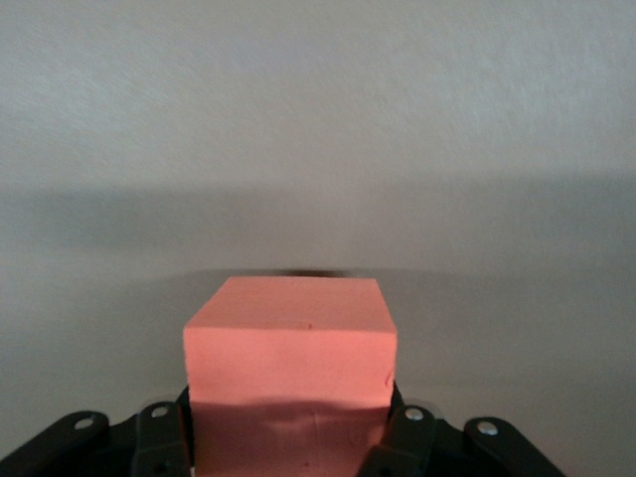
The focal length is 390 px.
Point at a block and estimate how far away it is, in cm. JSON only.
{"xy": [290, 355], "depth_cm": 11.2}
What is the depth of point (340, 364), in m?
0.112
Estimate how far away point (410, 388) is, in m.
0.207
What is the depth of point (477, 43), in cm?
16.6
